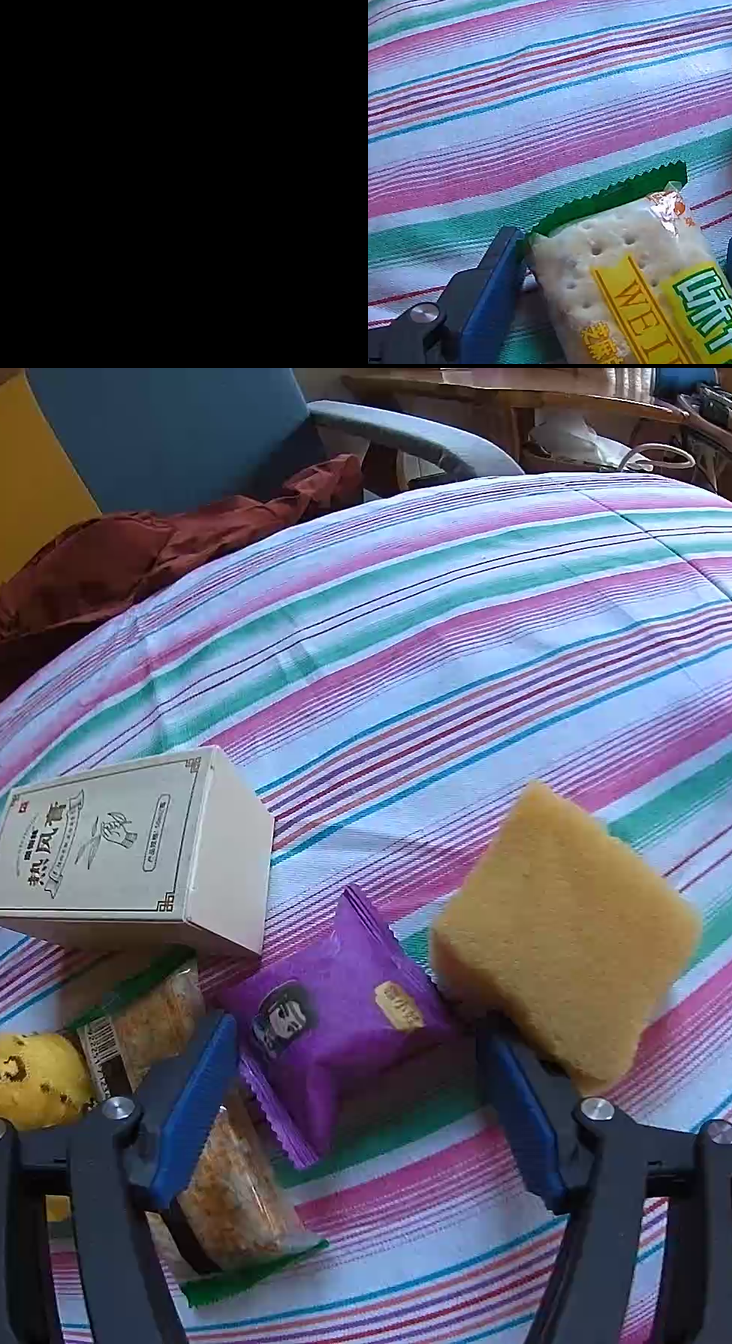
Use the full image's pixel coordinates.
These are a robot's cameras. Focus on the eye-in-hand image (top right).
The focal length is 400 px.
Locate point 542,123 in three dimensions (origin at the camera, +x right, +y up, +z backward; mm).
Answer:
(-3, 23, -155)

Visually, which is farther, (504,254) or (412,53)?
(412,53)

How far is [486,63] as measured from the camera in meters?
0.179

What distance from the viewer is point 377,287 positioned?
0.126 m

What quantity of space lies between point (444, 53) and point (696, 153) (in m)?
0.130

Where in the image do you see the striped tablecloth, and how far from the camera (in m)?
(475, 43), 0.189 m

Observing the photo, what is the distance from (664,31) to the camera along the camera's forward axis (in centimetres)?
17.9

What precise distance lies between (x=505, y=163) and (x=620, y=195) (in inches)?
2.15

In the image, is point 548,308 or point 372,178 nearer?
point 548,308

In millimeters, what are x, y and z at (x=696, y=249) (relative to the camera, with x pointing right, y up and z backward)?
(36, -18, -94)

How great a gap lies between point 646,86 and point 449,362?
131 mm

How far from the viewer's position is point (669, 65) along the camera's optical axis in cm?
16.5

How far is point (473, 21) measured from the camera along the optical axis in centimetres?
20.0

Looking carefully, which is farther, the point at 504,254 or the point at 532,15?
the point at 532,15

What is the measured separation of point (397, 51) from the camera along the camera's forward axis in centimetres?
19.4

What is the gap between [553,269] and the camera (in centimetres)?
10.2

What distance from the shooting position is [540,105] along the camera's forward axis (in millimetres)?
160

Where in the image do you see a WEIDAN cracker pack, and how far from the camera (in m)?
(655, 351), 0.084 m

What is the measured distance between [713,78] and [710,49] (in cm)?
2.1
